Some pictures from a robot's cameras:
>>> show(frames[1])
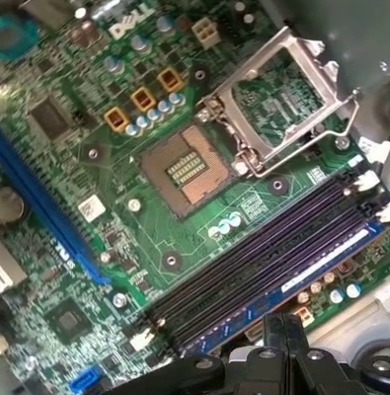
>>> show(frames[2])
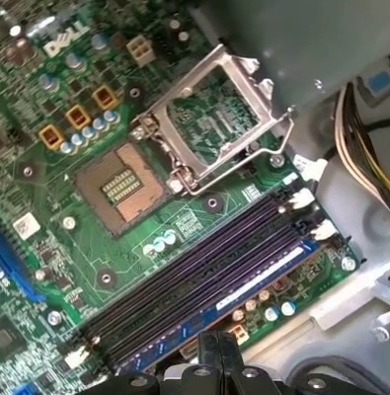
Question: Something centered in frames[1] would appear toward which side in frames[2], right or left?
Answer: left

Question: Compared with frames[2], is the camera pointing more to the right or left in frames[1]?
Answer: left

